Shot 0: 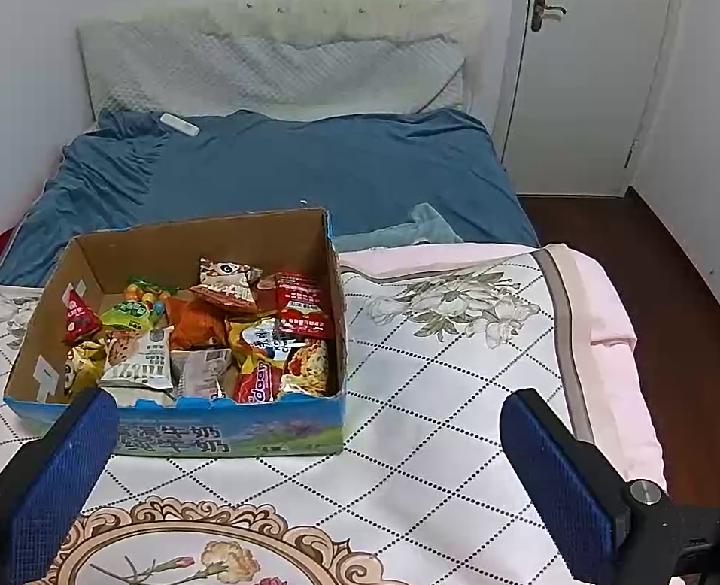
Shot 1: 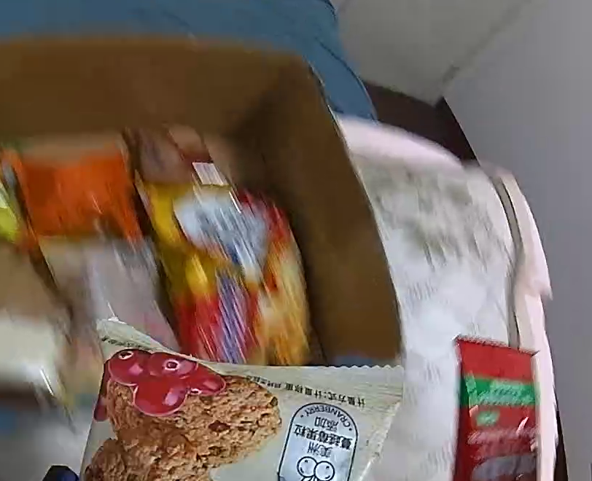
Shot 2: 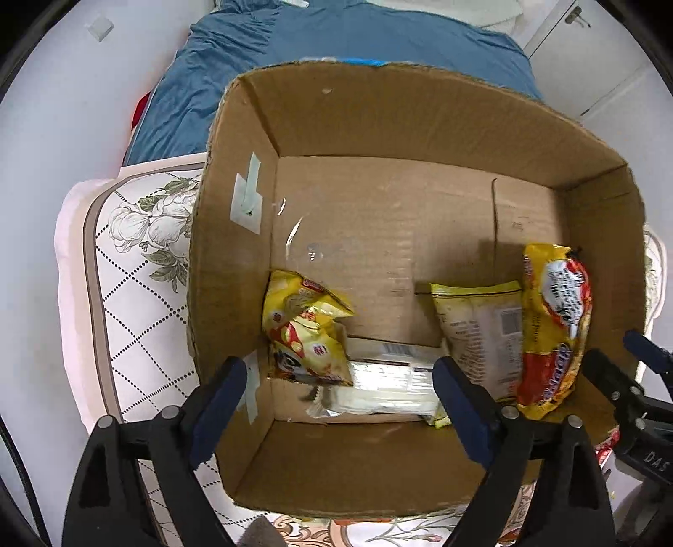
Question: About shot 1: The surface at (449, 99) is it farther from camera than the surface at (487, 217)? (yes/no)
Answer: Yes

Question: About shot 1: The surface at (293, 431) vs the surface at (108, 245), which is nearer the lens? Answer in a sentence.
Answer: From the camera's viewpoint, the closer of the surface at (293, 431) and the surface at (108, 245) is the surface at (293, 431).

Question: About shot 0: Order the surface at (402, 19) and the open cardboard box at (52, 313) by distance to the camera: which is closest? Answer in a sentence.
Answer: In the depth comparison of the surface at (402, 19) and the open cardboard box at (52, 313), the closer one is the open cardboard box at (52, 313).

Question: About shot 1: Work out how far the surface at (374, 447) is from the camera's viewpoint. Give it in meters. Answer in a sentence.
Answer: The camera sees the surface at (374, 447) at a depth of 0.10 m.

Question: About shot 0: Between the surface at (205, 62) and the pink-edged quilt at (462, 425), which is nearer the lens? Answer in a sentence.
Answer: For the pink-edged quilt at (462, 425) versus the surface at (205, 62), closer to the camera is the pink-edged quilt at (462, 425).

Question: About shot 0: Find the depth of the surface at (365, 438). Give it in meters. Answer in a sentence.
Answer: Along the camera's viewing axis, the surface at (365, 438) is 0.44 m out.

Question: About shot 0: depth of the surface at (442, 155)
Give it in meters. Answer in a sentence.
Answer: The camera is separated from the surface at (442, 155) by 1.43 m.

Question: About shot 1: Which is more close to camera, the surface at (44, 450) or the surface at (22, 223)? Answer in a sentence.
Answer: Between the surface at (44, 450) and the surface at (22, 223), the lens is nearest to the surface at (44, 450).

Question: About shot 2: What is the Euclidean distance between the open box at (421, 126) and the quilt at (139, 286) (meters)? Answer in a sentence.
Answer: The open box at (421, 126) and the quilt at (139, 286) sit about 0.28 m from each other.

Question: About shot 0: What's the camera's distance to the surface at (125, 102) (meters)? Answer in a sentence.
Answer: Judging by eye, the surface at (125, 102) is 1.51 m from the camera.

